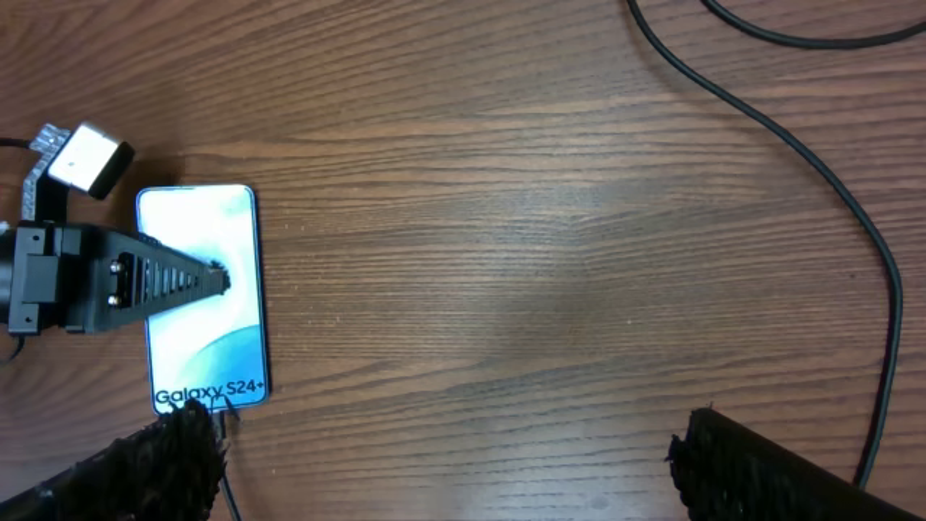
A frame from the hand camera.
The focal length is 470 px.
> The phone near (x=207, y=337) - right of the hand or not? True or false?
false
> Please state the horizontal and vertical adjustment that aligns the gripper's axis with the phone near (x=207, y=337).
left by 18.3 cm, down by 12.2 cm
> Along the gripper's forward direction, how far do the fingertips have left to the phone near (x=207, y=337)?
21.1 cm
